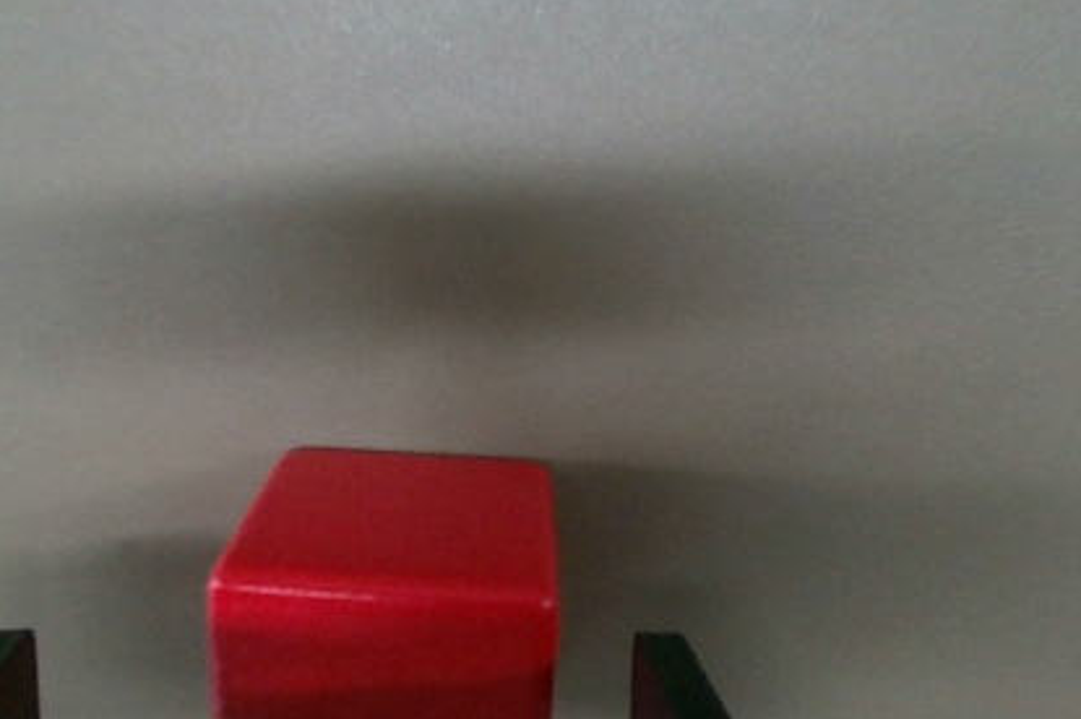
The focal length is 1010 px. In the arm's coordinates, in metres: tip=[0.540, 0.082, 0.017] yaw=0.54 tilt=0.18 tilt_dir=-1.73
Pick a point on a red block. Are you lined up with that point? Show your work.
Red block: at (384, 582)
Going straight down, the gripper lands at: (338, 656)
Offset right in the image ≈ 0.010 m
Offset up in the image ≈ 0.024 m
Image right, in the arm's axes = (cos(yaw), sin(yaw)) = (cos(0.54), sin(0.54)) = (0.858, 0.514)
Image up, in the arm's axes = (-sin(yaw), cos(yaw)) = (-0.514, 0.858)
Move = offset right · image right + offset up · image up = 0.010 · (0.858, 0.514) + 0.024 · (-0.514, 0.858) = (-0.004, 0.026) m
Target = tip + move = (0.540, 0.082) + (-0.004, 0.026) = (0.536, 0.108) m
Distance to move = √((-0.004)² + 0.026²) = 0.026 m
Lined up (within 0.02 m)? 0.026 ≥ 0.02, so no
